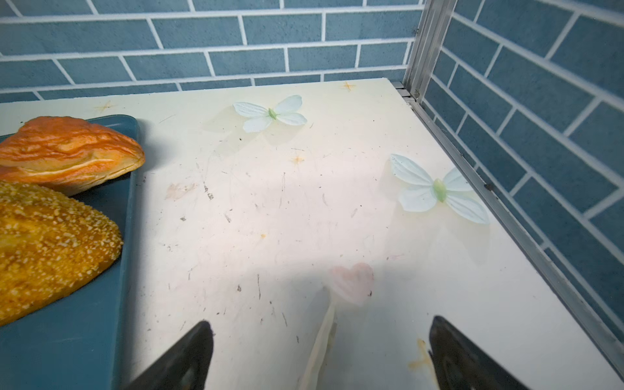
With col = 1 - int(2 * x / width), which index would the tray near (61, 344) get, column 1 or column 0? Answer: column 1
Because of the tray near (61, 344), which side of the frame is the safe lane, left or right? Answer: right
